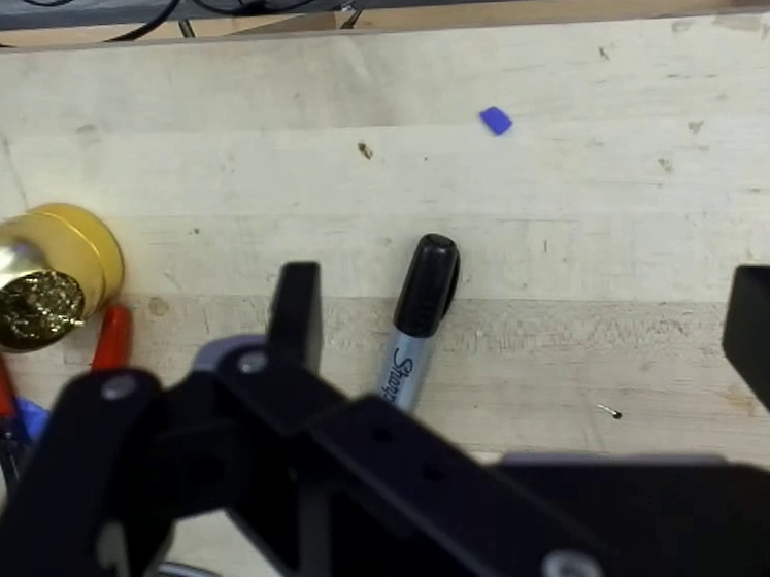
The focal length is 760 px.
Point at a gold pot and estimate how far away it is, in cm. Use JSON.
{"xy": [38, 269], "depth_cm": 36.2}
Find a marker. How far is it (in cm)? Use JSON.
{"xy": [433, 269], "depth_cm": 36.6}
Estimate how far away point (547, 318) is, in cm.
38.5
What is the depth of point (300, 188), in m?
0.39
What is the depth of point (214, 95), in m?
0.38
